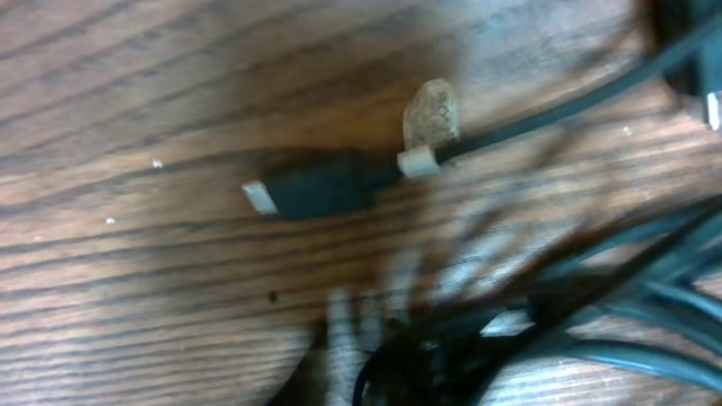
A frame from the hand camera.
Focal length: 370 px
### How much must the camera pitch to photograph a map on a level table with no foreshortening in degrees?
21 degrees

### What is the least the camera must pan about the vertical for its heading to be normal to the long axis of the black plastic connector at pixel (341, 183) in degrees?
12 degrees

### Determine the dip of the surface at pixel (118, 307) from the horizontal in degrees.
0 degrees

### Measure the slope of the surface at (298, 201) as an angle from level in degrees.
10 degrees

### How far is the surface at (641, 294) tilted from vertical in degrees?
85 degrees

